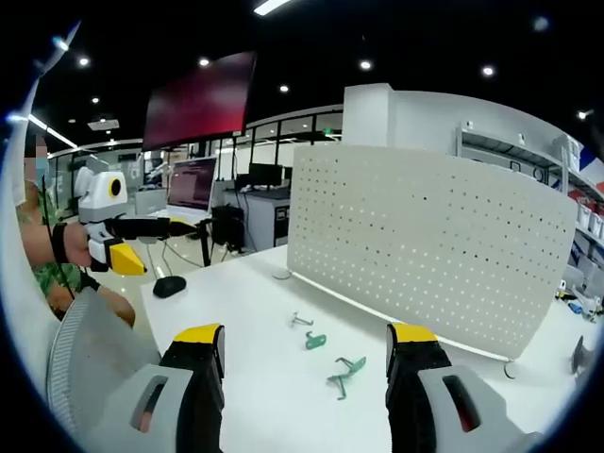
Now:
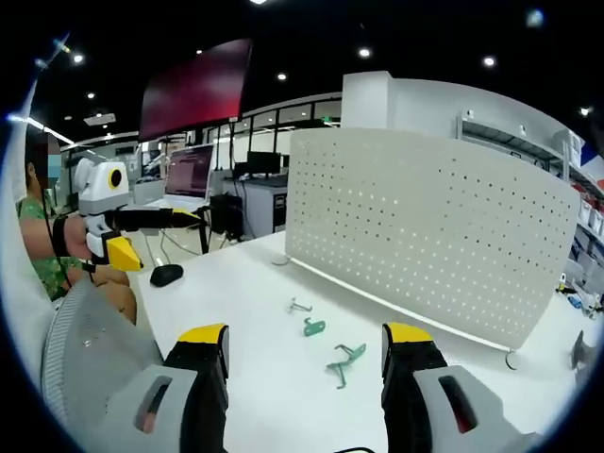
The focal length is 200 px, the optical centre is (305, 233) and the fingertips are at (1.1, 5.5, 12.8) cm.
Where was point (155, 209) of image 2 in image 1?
[154, 218]
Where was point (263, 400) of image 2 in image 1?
[264, 411]
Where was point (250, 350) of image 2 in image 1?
[252, 362]
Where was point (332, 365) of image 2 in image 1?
[333, 378]
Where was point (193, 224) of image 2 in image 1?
[191, 232]
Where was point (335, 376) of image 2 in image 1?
[336, 388]
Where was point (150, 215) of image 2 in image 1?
[148, 224]
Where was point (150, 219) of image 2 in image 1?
[148, 228]
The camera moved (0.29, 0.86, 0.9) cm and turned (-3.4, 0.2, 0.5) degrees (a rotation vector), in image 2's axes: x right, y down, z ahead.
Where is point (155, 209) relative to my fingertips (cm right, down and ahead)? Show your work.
In image 1: (154, 218)
Lens distortion: too large to triangulate
Depth by eye: about 22.6 cm
Right of the camera: about -21.6 cm
Down from the camera: about -3.5 cm
Offset = (right, down, depth) - fingertips = (-21.6, -3.5, 22.6) - (1.1, 5.5, 12.8) = (-22.7, -9.0, 9.8) cm
Would the fingertips close on that exact spot? no
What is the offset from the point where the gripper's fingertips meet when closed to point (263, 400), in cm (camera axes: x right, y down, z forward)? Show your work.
In image 1: (264, 411)
Lens distortion: too large to triangulate
Depth by eye: about 19.5 cm
Right of the camera: about -5.6 cm
Down from the camera: about 22.6 cm
Offset = (right, down, depth) - fingertips = (-5.6, 22.6, 19.5) - (1.1, 5.5, 12.8) = (-6.7, 17.1, 6.7) cm
Would the fingertips close on that exact spot? no
